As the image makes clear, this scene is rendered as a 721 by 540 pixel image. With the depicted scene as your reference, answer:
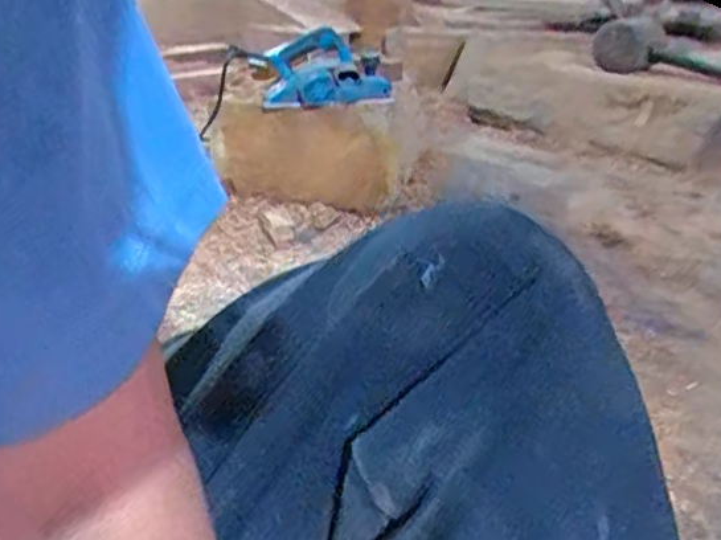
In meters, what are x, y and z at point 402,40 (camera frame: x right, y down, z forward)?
(0.142, -0.769, 2.469)

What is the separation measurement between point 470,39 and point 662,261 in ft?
3.436

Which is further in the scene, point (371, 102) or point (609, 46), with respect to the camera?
point (609, 46)

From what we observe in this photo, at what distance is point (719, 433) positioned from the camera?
0.948m

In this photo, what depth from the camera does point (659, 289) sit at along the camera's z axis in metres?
1.348

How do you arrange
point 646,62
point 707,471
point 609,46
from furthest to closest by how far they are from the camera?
point 609,46 → point 646,62 → point 707,471

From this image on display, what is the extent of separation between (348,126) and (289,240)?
23.7 cm

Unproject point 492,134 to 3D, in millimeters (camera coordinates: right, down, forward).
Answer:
(339, -347, 1889)

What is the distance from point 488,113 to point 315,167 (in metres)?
0.728

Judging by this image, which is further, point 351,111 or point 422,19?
point 422,19

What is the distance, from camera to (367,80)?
1.384 metres

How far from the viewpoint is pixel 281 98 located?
1.411m

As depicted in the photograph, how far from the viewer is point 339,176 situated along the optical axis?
1393 millimetres

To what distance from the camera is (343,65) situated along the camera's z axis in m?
1.414

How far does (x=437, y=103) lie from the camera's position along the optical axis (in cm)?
216.5

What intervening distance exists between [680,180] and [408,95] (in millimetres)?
621

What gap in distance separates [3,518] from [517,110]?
202.9cm

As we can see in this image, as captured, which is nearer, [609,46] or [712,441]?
[712,441]

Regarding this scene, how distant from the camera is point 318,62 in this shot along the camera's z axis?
56.14 inches

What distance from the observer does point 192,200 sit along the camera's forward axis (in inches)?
10.47

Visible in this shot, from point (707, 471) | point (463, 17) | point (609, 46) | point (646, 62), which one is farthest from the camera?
point (463, 17)

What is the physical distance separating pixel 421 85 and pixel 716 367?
4.691ft

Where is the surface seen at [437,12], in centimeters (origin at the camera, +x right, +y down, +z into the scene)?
(26.0, -87.3, 249.9)
